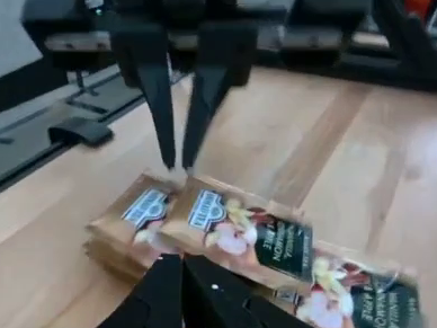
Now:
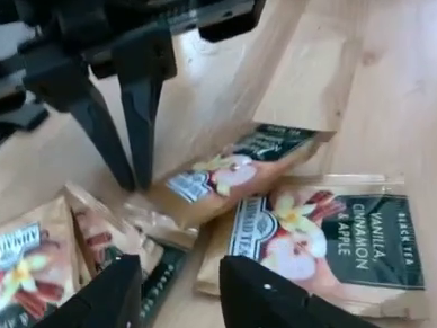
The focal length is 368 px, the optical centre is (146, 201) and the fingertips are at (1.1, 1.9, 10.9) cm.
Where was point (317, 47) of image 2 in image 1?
[366, 149]
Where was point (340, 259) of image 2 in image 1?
[363, 322]
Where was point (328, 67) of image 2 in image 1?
[375, 170]
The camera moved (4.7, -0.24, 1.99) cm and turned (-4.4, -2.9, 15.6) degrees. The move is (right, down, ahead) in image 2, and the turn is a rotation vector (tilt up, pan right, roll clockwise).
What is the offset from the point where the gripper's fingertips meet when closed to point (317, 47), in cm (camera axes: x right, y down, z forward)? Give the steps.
Same point in image 1: (366, 149)
Lens distortion: small
Corrected for the turn = (366, 149) rotated by (4.4, 2.9, -15.6) degrees = (369, 55)
Disparity in x = 369 - 317 = 52 px
Pixels from centre = 369 - 146 = 223 px
Depth = (focal length * move right - pixels from centre * move ahead) / disparity = (368 * 4.7 - 223 * 1.99) / 52 = (1729.6 - 443.77) / 52 = 1285.83 / 52 = 24.7 cm
Right of the camera = (x - centre x) * depth / focal length = (317 - 146) * 24.7 / 368 = 11.5 cm
Down from the camera = (y - centre y) * depth / focal length = (47 - 201) * 24.7 / 368 = -10.3 cm
From the fingertips = (right, down, depth) - fingertips = (11.5, -10.3, 24.7) - (1.1, 1.9, 10.9) = (10.4, -12.2, 13.8) cm
Would closing now pinch that exact spot? no
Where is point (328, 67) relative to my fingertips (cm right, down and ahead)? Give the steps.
Same point in image 1: (375, 170)
Lens distortion: small
Corrected for the turn = (375, 170) rotated by (4.4, 2.9, -15.6) degrees = (384, 74)
Disparity in x = 384 - 328 = 56 px
Pixels from centre = 384 - 146 = 238 px
Depth = (focal length * move right - pixels from centre * move ahead) / disparity = (368 * 4.7 - 238 * 1.99) / 56 = (1729.6 - 473.62) / 56 = 1255.98 / 56 = 22.4 cm
Right of the camera = (x - centre x) * depth / focal length = (328 - 146) * 22.4 / 368 = 11.1 cm
Down from the camera = (y - centre y) * depth / focal length = (67 - 201) * 22.4 / 368 = -8.2 cm
From the fingertips = (right, down, depth) - fingertips = (11.1, -8.2, 22.4) - (1.1, 1.9, 10.9) = (10.0, -10.1, 11.5) cm
Would closing now pinch that exact spot? no
